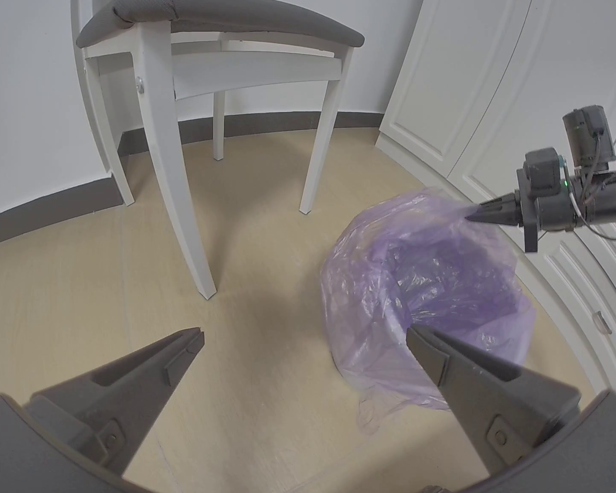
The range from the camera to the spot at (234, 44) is 52.6 centimeters.
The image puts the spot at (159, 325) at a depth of 34.7 centimeters.
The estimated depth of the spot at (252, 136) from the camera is 82.7 centimeters.
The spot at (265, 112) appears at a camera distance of 79.4 centimeters.
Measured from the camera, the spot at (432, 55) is 57.3 centimeters away.
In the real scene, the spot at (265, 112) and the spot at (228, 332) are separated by 82.4 centimeters, point to point.
